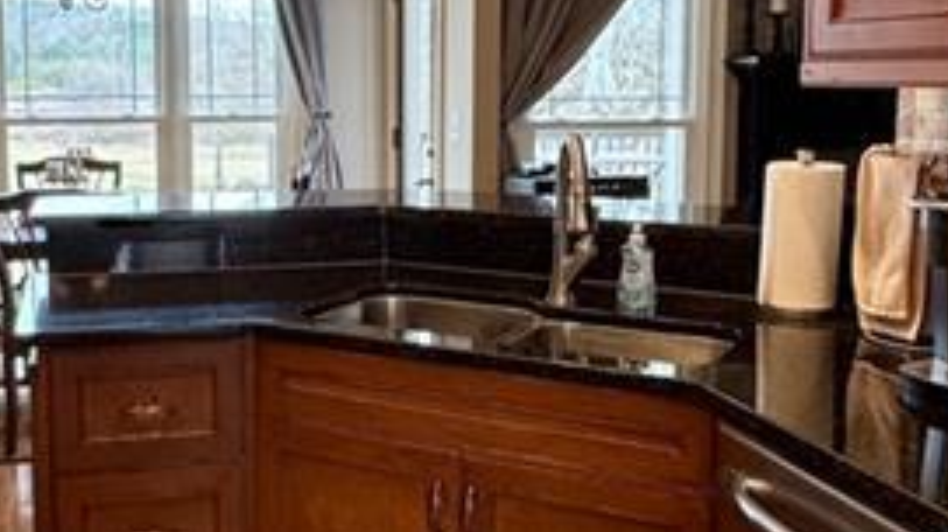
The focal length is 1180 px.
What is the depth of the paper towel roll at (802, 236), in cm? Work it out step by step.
Endpoints: (808, 155), (796, 318)
Actual size ≈ 32.7 cm
Size in pixels = √((808 − 796)² + (318 − 155)²) = 163 px
Distance = focal length × actual size / size in pixels = 1180 × 32.7 / 163 = 236.7 cm
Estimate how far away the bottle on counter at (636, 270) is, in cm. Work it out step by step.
Endpoints: (636, 224), (635, 318)
Actual size ≈ 20.6 cm
Size in pixels = √((636 − 635)² + (318 − 224)²) = 94 px
Distance = focal length × actual size / size in pixels = 1180 × 20.6 / 94 = 258.6 cm
